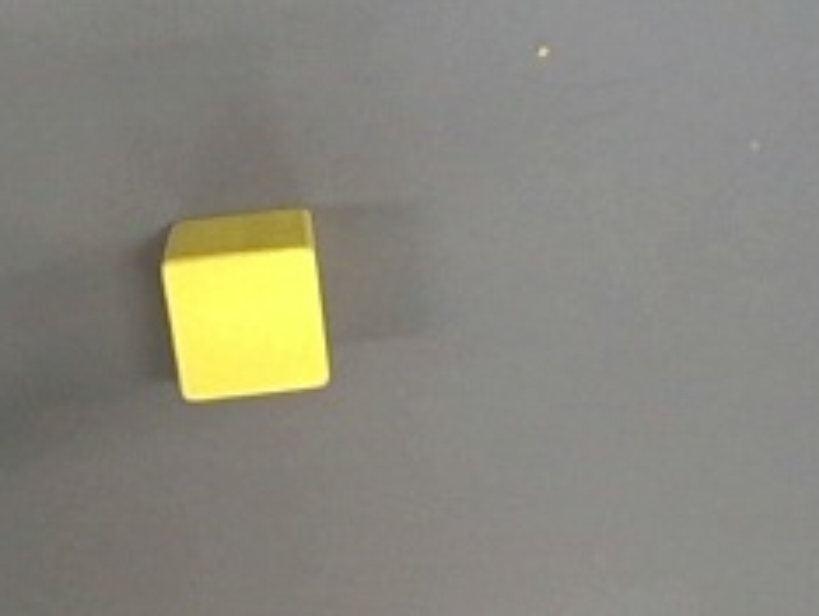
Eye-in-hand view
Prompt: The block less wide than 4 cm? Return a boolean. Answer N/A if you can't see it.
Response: false

